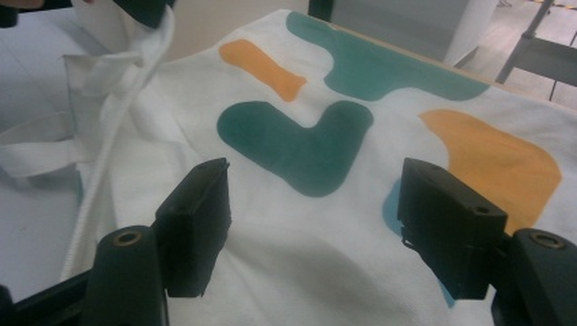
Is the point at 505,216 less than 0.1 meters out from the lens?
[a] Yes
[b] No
[a]
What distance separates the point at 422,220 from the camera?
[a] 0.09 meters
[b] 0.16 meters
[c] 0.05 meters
[a]
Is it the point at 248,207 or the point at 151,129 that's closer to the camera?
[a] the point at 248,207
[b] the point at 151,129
[a]
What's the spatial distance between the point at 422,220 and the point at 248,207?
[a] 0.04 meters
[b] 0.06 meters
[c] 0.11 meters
[c]
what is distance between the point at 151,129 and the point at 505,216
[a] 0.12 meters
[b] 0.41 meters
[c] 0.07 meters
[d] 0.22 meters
[d]
